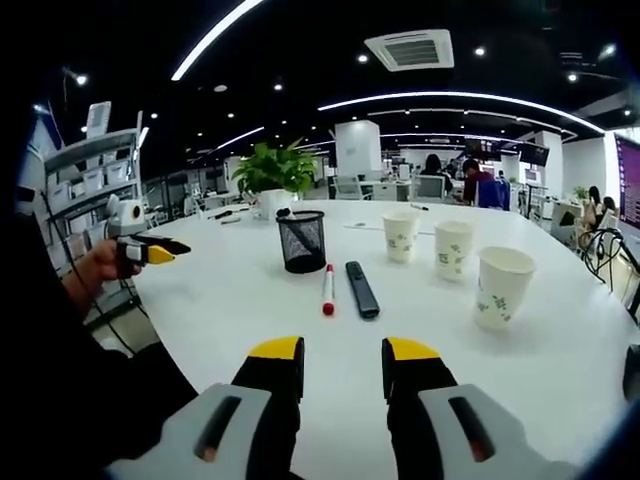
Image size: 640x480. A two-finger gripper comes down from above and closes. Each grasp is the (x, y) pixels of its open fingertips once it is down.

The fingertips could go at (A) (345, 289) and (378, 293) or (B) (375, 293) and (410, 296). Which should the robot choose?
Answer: A

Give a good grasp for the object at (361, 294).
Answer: [[344, 289], [374, 285]]

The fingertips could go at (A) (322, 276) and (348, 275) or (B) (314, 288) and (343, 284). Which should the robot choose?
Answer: B

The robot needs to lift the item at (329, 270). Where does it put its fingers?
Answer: [[318, 289], [340, 287]]

